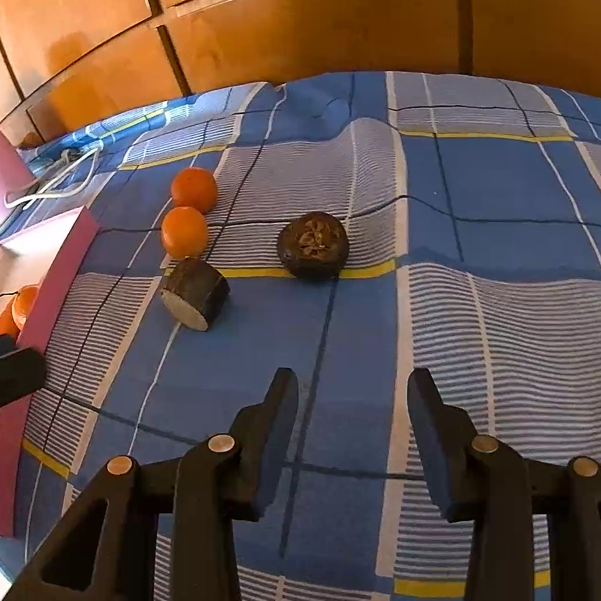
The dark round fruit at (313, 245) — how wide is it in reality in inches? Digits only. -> 1.7
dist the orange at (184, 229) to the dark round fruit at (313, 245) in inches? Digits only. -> 3.7
